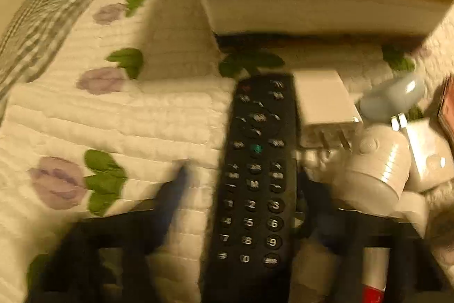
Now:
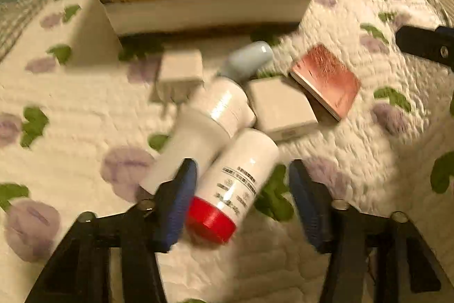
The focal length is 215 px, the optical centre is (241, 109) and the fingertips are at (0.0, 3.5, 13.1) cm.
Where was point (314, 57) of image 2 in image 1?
[453, 95]
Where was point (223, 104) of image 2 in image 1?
[394, 164]
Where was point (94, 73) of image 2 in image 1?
[185, 95]
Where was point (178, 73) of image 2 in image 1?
[329, 112]
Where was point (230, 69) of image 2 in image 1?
[389, 109]
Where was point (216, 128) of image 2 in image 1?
[391, 196]
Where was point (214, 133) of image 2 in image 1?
[388, 205]
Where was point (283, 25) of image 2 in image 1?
[410, 38]
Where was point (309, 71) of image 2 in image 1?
[453, 115]
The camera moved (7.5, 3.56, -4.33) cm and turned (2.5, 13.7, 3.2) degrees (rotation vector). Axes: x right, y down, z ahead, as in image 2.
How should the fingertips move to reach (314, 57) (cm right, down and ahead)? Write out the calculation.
In image 1: (453, 95)
Lens distortion: too large to triangulate
Depth ≈ 19.8 cm
Right of the camera ≈ 7.2 cm
Down from the camera ≈ -5.1 cm
Offset = (right, down, depth) - fingertips = (7.2, -5.1, 19.8) - (0.0, 3.5, 13.1) = (7.2, -8.6, 6.7) cm
If I closed now, would that point be between the fingertips? no
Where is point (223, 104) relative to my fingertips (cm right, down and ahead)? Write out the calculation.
In image 1: (394, 164)
Lens distortion: too large to triangulate
Depth ≈ 14.6 cm
Right of the camera = (x - centre x) · depth / focal length = (223 - 241) · 14.6 / 215 = -1.2 cm
Down from the camera = (y - centre y) · depth / focal length = (104 - 109) · 14.6 / 215 = -0.3 cm
Offset = (right, down, depth) - fingertips = (-1.2, -0.3, 14.6) - (0.0, 3.5, 13.1) = (-1.2, -3.8, 1.5) cm
If I closed now, would that point be between the fingertips? no
